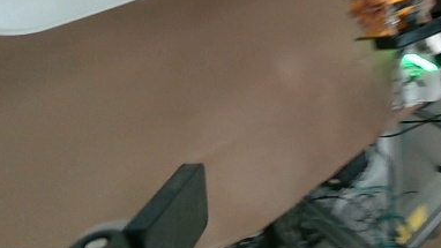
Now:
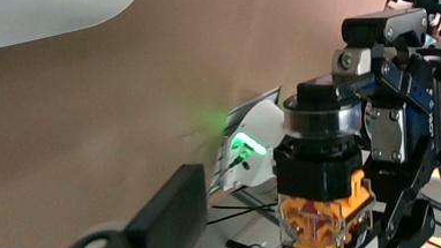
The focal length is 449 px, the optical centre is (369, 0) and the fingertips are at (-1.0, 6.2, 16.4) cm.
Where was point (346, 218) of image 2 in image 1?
[392, 5]
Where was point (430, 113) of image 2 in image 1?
out of view
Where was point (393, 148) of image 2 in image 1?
out of view
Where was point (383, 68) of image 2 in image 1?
out of view
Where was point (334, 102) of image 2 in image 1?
out of view
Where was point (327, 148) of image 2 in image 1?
out of view
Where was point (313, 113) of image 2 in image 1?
out of view
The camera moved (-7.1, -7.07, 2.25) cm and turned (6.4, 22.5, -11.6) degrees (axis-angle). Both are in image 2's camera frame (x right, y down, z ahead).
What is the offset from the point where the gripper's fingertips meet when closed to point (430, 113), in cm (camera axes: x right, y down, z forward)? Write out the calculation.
Same point in image 1: out of view, so can't triangulate
Estimated depth ≈ 28.7 cm
Right of the camera = (x − centre x) × depth / focal length = (430 − 369) × 28.7 / 449 = 3.9 cm
Down from the camera = (y − centre y) × depth / focal length = (113 − 0) × 28.7 / 449 = 7.2 cm
Offset = (right, down, depth) − fingertips = (3.9, 7.2, 28.7) − (-1.0, 6.2, 16.4) = (4.9, 1.0, 12.3) cm
Between the fingers? no
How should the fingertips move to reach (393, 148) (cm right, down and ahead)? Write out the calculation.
Same point in image 1: out of view, so can't triangulate
Estimated depth ≈ 25.8 cm
Right of the camera = (x − centre x) × depth / focal length = (393 − 369) × 25.8 / 449 = 1.4 cm
Down from the camera = (y − centre y) × depth / focal length = (148 − 0) × 25.8 / 449 = 8.5 cm
Offset = (right, down, depth) − fingertips = (1.4, 8.5, 25.8) − (-1.0, 6.2, 16.4) = (2.4, 2.3, 9.4) cm
Between the fingers? no
